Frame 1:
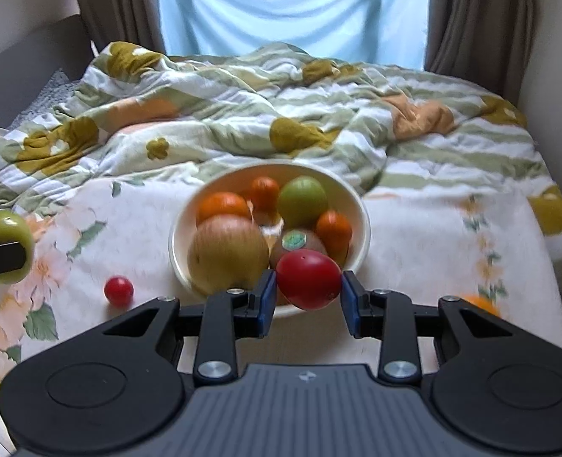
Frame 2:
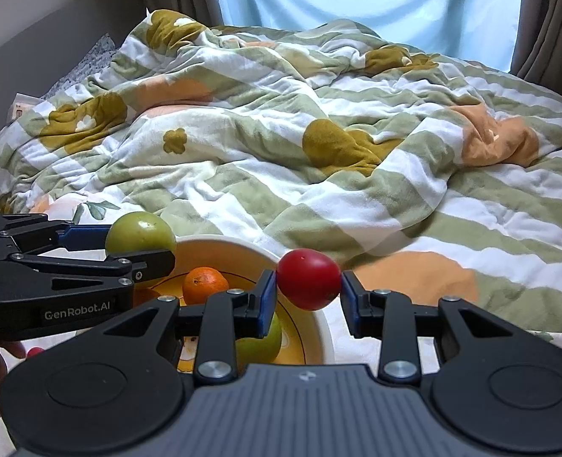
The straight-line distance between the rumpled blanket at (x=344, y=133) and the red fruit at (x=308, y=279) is 18.8 inches.
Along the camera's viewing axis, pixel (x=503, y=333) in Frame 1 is 2.6 inches out.
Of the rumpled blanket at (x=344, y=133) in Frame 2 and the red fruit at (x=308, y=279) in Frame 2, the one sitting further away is the rumpled blanket.
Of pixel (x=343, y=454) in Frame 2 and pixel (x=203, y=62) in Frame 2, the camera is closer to pixel (x=343, y=454) in Frame 2.
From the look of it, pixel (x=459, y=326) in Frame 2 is 2.8 inches from the camera.
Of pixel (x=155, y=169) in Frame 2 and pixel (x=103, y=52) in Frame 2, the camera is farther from pixel (x=103, y=52) in Frame 2.
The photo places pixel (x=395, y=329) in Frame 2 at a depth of 2.9 inches.
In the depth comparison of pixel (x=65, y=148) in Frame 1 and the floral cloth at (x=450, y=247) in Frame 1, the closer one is the floral cloth at (x=450, y=247) in Frame 1.
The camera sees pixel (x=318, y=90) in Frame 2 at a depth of 29.5 inches.
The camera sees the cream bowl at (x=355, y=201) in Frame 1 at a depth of 12.1 inches.
